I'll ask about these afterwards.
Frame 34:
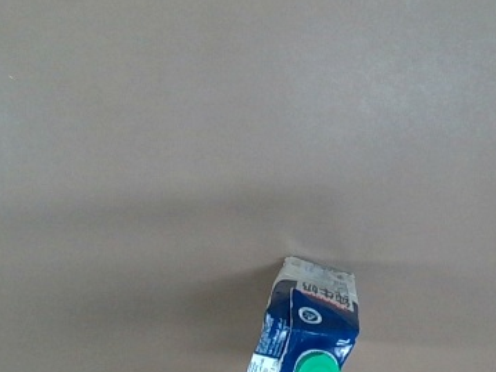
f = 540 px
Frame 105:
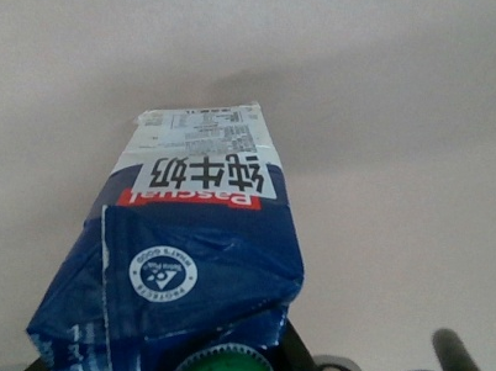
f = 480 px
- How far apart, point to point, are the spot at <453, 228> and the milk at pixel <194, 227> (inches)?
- 11.9 in or so.
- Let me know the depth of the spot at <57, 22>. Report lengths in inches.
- Estimated at 12.6 in.
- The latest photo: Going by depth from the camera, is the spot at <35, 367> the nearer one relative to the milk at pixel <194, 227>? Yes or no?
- Yes.
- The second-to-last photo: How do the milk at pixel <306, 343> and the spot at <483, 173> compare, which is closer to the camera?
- The closer one is the milk at pixel <306, 343>.
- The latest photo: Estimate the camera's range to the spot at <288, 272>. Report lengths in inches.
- Roughly 5.3 in from the viewpoint.
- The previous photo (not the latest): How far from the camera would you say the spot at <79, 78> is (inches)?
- Approximately 22.4 in.
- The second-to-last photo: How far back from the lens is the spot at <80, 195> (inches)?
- 22.8 in from the camera.
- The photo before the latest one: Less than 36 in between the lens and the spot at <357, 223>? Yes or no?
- Yes.
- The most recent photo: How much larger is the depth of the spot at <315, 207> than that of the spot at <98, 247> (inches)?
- by 9.4 in
